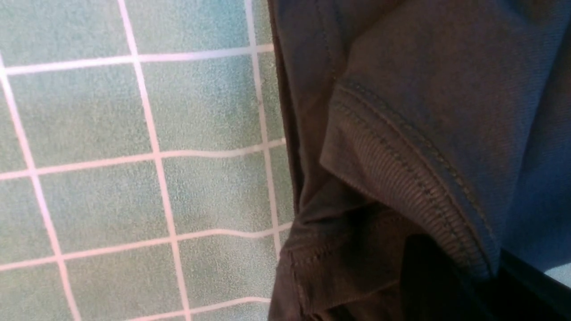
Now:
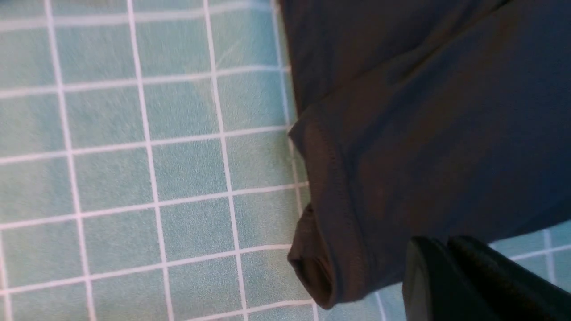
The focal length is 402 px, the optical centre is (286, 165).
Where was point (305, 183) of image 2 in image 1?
[281, 141]
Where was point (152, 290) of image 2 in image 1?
[46, 289]
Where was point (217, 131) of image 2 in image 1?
[125, 51]
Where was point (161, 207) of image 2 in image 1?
[42, 177]
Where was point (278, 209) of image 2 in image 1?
[234, 180]
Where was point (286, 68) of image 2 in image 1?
out of view
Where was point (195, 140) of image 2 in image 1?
[88, 66]
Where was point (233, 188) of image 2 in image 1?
[163, 147]
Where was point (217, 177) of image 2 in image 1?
[132, 130]
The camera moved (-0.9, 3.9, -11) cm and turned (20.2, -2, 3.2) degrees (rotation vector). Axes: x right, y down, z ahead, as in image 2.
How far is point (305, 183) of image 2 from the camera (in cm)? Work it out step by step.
Same point in image 1: (281, 141)
Lens distortion: small
Corrected for the turn = (281, 141) rotated by (-20.2, 2, -3.2) degrees = (298, 286)
Shift in y = 286 - 183 = 103 px
Pixels from centre = 286 - 165 = 121 px
Depth = (focal length * move down - pixels from centre * move ahead) / shift = (402 * 3.9 - 121 * (-11)) / 103 = (1567.8 - (-1331)) / 103 = 2898.8 / 103 = 28.1 cm
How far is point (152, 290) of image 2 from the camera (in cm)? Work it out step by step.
Same point in image 1: (46, 289)
Lens distortion: small
Corrected for the turn = (46, 289) rotated by (-20.2, 2, -3.2) degrees = (31, 483)
Shift in y = 483 - 290 = 193 px
Pixels from centre = 483 - 165 = 318 px
Depth = (focal length * move down - pixels from centre * move ahead) / shift = (402 * 3.9 - 318 * (-11)) / 193 = (1567.8 - (-3498)) / 193 = 5065.8 / 193 = 26.2 cm
